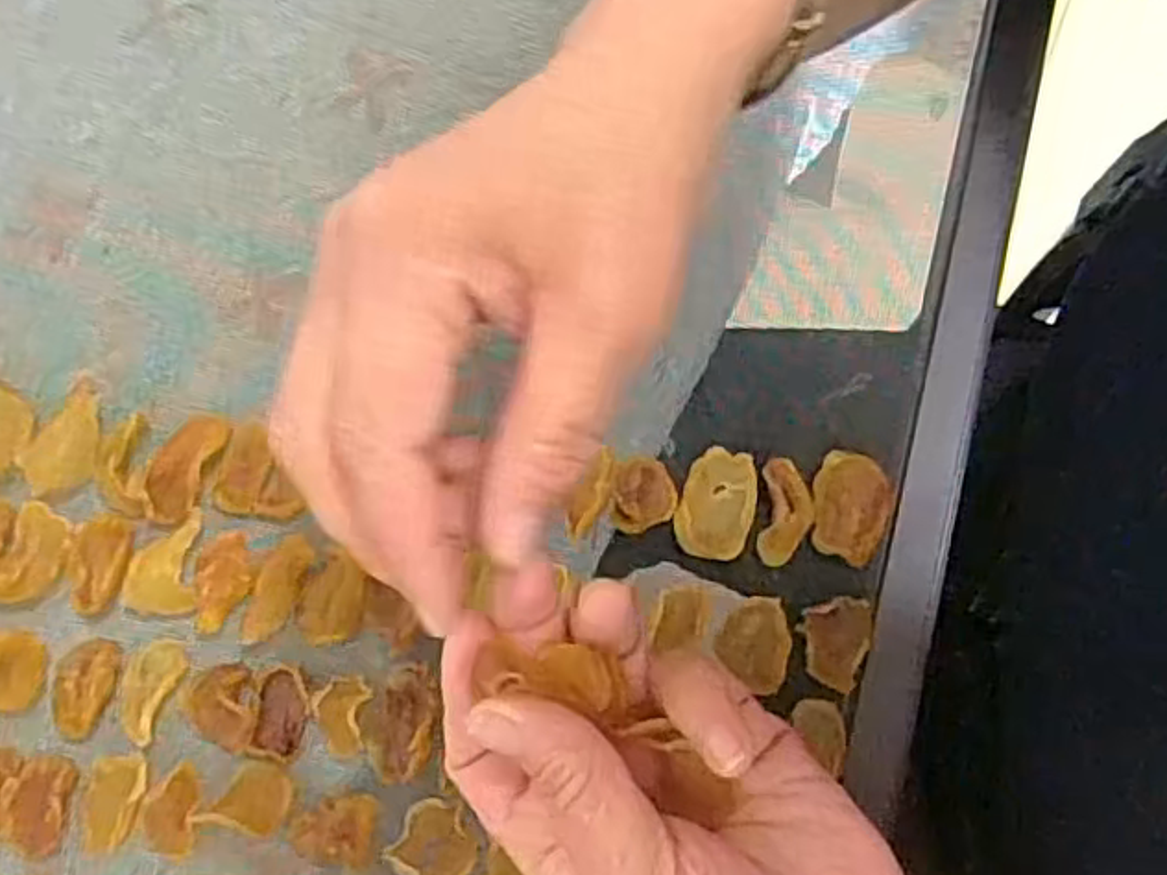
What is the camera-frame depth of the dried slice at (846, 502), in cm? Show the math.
Opposite edges: (852, 452), (852, 568)
True size across the line of sight: about 3.6 cm
Apparent size = 568 - 452 = 116 px
Focal length: about 1050 px
Depth = focal length * true size / apparent size = 1050 * 3.6 / 116 = 32.6 cm
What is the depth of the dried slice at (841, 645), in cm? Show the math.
Opposite edges: (841, 596), (841, 695)
True size across the line of sight: about 3.0 cm
Apparent size = 695 - 596 = 99 px
Depth = focal length * true size / apparent size = 1050 * 3.0 / 99 = 31.8 cm
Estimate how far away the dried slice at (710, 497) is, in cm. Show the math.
Opposite edges: (715, 446), (715, 561)
True size across the line of sight: about 3.6 cm
Apparent size = 561 - 446 = 115 px
Depth = focal length * true size / apparent size = 1050 * 3.6 / 115 = 32.9 cm
